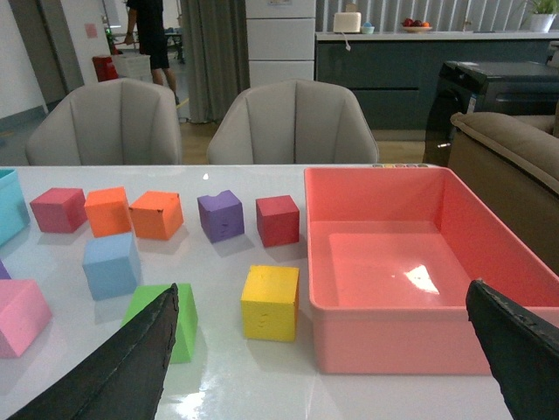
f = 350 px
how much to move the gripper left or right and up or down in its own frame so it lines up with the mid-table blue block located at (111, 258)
Move the gripper 8.8 inches to the left and 7.9 inches down.
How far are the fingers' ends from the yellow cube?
The fingertips are 11.5 inches from the yellow cube.
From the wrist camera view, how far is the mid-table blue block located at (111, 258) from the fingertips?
I estimate 16.1 inches.
